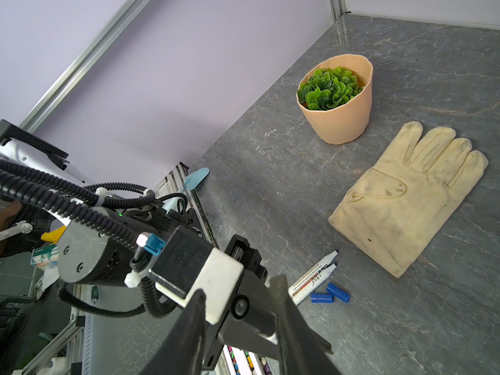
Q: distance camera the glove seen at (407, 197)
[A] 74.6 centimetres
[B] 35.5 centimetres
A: B
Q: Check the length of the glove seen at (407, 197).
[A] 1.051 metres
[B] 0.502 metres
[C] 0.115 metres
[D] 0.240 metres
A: D
